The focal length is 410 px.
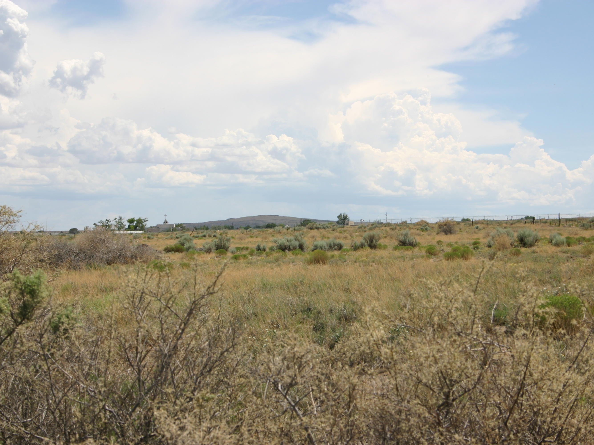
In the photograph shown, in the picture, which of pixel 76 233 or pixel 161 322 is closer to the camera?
pixel 161 322

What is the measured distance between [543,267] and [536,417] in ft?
39.6

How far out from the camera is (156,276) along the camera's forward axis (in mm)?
2965

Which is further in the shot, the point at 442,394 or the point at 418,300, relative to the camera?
the point at 418,300

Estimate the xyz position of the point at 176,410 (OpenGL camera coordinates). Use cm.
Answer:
(-71, -110, -240)

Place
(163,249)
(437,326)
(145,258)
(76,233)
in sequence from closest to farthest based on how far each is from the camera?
(437,326) → (145,258) → (76,233) → (163,249)

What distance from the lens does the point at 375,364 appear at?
3203 mm

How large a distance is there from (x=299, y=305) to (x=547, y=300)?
5.80m

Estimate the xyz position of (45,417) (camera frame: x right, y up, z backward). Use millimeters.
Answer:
(-1761, -1370, -2868)

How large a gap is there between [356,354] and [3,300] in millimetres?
2670

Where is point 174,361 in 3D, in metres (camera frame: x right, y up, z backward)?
(-0.81, -0.91, -2.69)

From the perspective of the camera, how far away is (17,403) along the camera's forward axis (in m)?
2.95

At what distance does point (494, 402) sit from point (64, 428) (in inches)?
105

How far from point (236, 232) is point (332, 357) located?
62764 millimetres

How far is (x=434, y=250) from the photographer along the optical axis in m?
21.9

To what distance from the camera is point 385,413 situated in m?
2.50

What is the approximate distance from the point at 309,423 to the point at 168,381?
95 centimetres

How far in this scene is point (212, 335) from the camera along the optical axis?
3320 mm

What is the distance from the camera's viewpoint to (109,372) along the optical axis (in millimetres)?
3250

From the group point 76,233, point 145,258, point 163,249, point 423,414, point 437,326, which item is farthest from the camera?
point 163,249

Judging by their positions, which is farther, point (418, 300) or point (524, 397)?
point (418, 300)

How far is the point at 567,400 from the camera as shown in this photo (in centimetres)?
241

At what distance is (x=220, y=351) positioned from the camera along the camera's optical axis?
3.13 meters
